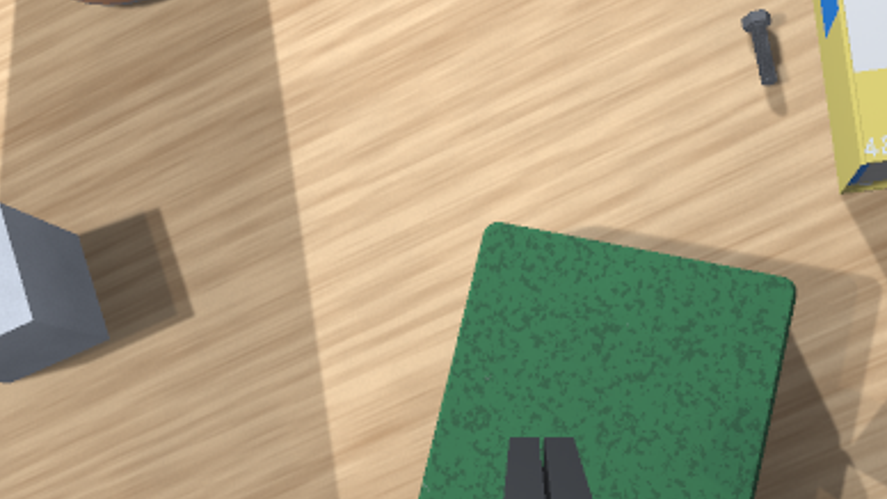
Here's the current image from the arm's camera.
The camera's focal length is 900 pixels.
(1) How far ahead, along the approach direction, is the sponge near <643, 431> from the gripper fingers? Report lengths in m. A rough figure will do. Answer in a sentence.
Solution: In the pointing direction, the distance still to close between the jaws and the sponge near <643, 431> is 0.04 m.
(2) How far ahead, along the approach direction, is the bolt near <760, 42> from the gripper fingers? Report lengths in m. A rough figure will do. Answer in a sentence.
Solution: In the pointing direction, the distance still to close between the jaws and the bolt near <760, 42> is 0.11 m.
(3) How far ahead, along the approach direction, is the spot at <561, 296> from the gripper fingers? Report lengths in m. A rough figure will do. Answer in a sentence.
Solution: In the pointing direction, the distance still to close between the jaws and the spot at <561, 296> is 0.06 m.
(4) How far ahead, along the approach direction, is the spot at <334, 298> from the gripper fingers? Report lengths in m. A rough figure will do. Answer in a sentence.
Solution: In the pointing direction, the distance still to close between the jaws and the spot at <334, 298> is 0.09 m.
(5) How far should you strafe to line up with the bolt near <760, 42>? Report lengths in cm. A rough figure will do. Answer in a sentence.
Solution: Taken left-right from the claw, the bolt near <760, 42> is located 6 cm right.
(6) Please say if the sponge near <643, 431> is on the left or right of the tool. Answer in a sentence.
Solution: Horizontally, the sponge near <643, 431> is offset from the gripper to the right.
